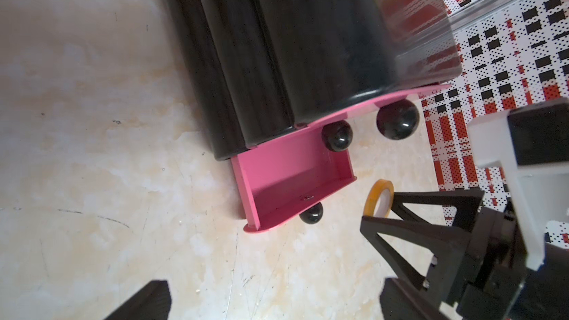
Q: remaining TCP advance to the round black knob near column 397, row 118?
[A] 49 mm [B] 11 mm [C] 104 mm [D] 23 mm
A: [C] 104 mm
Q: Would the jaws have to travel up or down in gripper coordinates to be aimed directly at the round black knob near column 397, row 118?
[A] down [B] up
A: [B] up
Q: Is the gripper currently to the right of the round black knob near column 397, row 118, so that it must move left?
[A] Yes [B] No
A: [B] No
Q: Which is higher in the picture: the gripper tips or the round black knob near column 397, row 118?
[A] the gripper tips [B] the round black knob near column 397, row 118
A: [B] the round black knob near column 397, row 118
